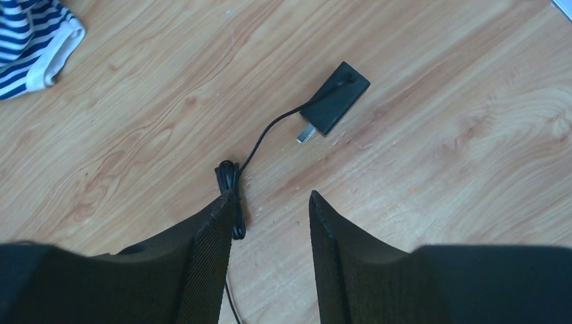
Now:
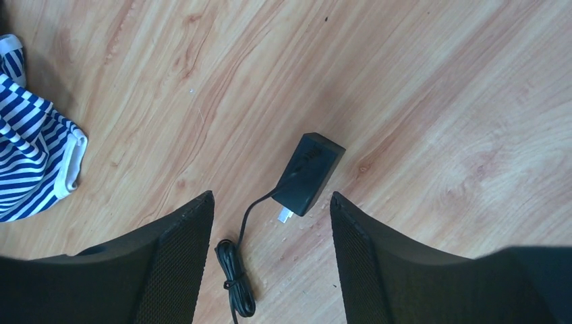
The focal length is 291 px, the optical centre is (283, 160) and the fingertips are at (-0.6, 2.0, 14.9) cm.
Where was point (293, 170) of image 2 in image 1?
[329, 88]
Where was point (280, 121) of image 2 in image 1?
[312, 58]
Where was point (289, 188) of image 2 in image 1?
[321, 105]
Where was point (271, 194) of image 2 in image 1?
[300, 109]
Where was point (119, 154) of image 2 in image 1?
[123, 57]
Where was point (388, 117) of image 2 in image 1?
[408, 74]
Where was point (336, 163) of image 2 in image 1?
[364, 96]
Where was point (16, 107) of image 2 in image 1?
out of view
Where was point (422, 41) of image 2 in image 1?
[448, 19]
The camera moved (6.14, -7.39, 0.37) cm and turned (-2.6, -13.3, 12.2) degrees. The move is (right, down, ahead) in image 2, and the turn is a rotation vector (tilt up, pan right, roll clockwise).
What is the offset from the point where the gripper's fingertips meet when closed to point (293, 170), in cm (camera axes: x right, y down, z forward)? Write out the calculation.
Match in image 1: (329, 88)
Lens distortion: small
Without the rotation = (329, 88) rotated by (2.6, 13.3, -12.2) degrees = (383, 53)
Disparity in y = 53 - 170 = -117 px
Pixels from centre = 53 - 160 = -107 px
Depth = (focal length × move down - pixels from centre × move ahead) / disparity = (291 × (-7.39) - (-107) × 0.37) / (-117) = (-2150.49 - (-39.59)) / (-117) = -2110.9 / (-117) = 18.0 cm
Right of the camera = (x - centre x) × depth / focal length = (293 - 283) × 18.0 / 291 = 0.6 cm
Down from the camera = (y - centre y) × depth / focal length = (170 - 160) × 18.0 / 291 = 0.6 cm
From the fingertips = (right, down, depth) - fingertips = (0.6, 0.6, 18.0) - (-0.6, 2.0, 14.9) = (1.2, -1.4, 3.1) cm
Between the fingers? no
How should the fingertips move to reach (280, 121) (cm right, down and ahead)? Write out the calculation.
Match in image 1: (312, 58)
Lens distortion: small
Without the rotation = (312, 58) rotated by (2.6, 13.3, -12.2) degrees = (358, 27)
Disparity in y = 27 - 121 = -94 px
Pixels from centre = 27 - 160 = -133 px
Depth = (focal length × move down - pixels from centre × move ahead) / disparity = (291 × (-7.39) - (-133) × 0.37) / (-94) = (-2150.49 - (-49.21)) / (-94) = -2101.28 / (-94) = 22.4 cm
Right of the camera = (x - centre x) × depth / focal length = (280 - 283) × 22.4 / 291 = -0.2 cm
Down from the camera = (y - centre y) × depth / focal length = (121 - 160) × 22.4 / 291 = -3.0 cm
From the fingertips = (right, down, depth) - fingertips = (-0.2, -3.0, 22.4) - (-0.6, 2.0, 14.9) = (0.4, -5.0, 7.5) cm
Between the fingers? no
